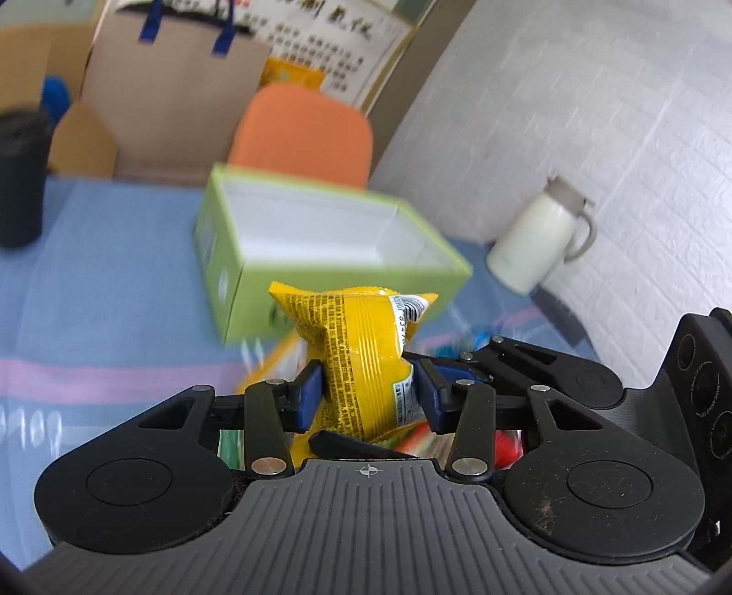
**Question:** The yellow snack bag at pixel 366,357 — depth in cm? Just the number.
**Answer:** 12.8

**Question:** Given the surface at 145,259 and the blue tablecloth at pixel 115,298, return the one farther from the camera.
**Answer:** surface at 145,259

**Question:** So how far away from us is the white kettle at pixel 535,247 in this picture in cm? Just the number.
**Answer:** 66.5

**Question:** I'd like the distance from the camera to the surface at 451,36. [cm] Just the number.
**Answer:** 97.6

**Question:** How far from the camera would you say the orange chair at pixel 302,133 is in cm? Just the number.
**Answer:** 72.0

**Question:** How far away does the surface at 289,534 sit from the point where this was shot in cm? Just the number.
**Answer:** 4.2

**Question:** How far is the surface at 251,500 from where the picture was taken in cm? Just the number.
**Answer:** 4.9

